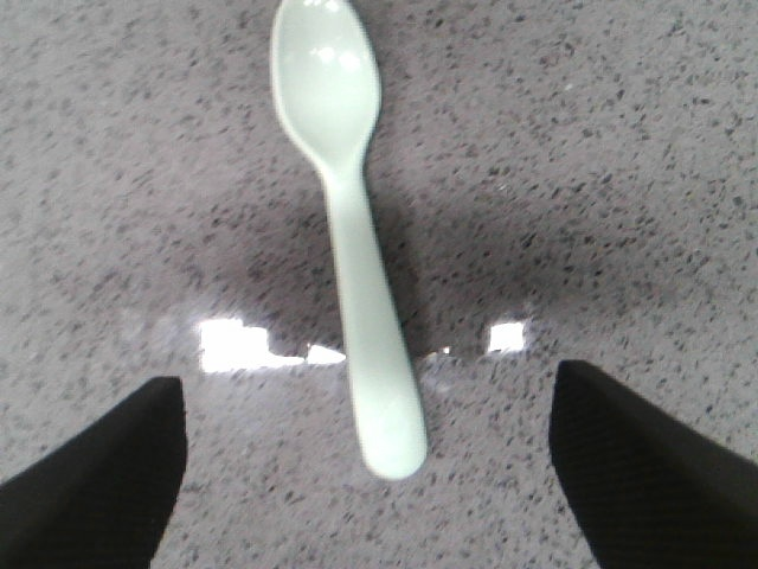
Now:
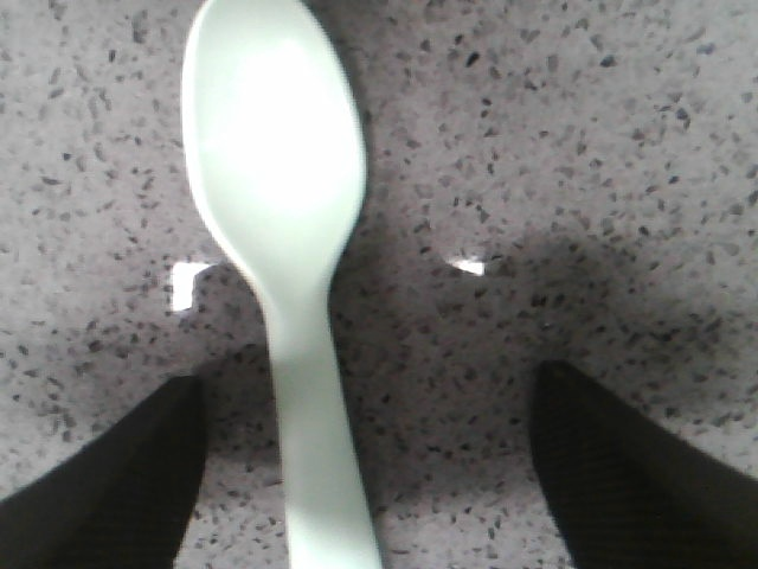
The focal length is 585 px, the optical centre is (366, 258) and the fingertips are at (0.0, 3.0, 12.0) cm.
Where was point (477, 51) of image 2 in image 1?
[442, 18]
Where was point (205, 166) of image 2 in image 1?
[284, 74]
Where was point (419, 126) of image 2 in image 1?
[410, 65]
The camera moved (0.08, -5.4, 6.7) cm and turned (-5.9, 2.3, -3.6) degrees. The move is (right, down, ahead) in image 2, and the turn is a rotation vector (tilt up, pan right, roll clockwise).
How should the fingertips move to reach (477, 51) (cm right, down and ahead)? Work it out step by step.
Same point in image 1: (442, 18)
Lens distortion: small
With the camera's turn undone = (442, 18) rotated by (5.9, -2.3, 3.6) degrees = (439, -49)
Parallax in y = -49 - 51 = -100 px
Pixels from centre = -49 - 258 = -307 px
Depth = (focal length · move down - pixels from centre · move ahead) / parallax = (585 · (-5.4) - (-307) · 6.7) / (-100) = (-3159 - (-2056.9)) / (-100) = -1102.1 / (-100) = 11.0 cm
Right of the camera = (x - centre x) · depth / focal length = (477 - 366) · 11.0 / 585 = 2.1 cm
Down from the camera = (y - centre y) · depth / focal length = (51 - 258) · 11.0 / 585 = -3.9 cm
Offset = (right, down, depth) - fingertips = (2.1, -3.9, 11.0) - (0.0, 3.0, 12.0) = (2.1, -6.9, -1.0) cm
Would closing now pinch that exact spot? no
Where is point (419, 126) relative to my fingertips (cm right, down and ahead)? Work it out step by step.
Same point in image 1: (410, 65)
Lens distortion: small
With the camera's turn undone = (410, 65) rotated by (5.9, -2.3, 3.6) degrees = (402, -1)
Parallax in y = -1 - 126 = -127 px
Pixels from centre = -1 - 258 = -259 px
Depth = (focal length · move down - pixels from centre · move ahead) / parallax = (585 · (-5.4) - (-259) · 6.7) / (-127) = (-3159 - (-1735.3)) / (-127) = -1423.7 / (-127) = 11.2 cm
Right of the camera = (x - centre x) · depth / focal length = (419 - 366) · 11.2 / 585 = 1.0 cm
Down from the camera = (y - centre y) · depth / focal length = (126 - 258) · 11.2 / 585 = -2.5 cm
Offset = (right, down, depth) - fingertips = (1.0, -2.5, 11.2) - (0.0, 3.0, 12.0) = (1.0, -5.5, -0.8) cm
Would closing now pinch that exact spot? no
